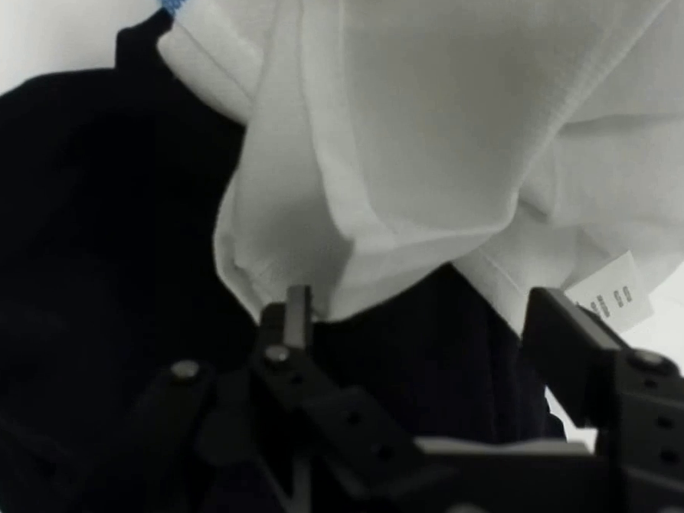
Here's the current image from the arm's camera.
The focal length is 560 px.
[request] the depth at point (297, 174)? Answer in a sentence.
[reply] The estimated depth of point (297, 174) from the camera is 16 centimetres.
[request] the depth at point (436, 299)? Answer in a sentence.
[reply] The estimated depth of point (436, 299) from the camera is 21 centimetres.
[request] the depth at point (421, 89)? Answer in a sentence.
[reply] The estimated depth of point (421, 89) from the camera is 16 centimetres.
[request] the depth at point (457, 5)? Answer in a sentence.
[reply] The estimated depth of point (457, 5) from the camera is 15 centimetres.
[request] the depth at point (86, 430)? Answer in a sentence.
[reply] The estimated depth of point (86, 430) from the camera is 17 centimetres.
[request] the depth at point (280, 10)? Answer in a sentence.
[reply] The estimated depth of point (280, 10) from the camera is 16 centimetres.
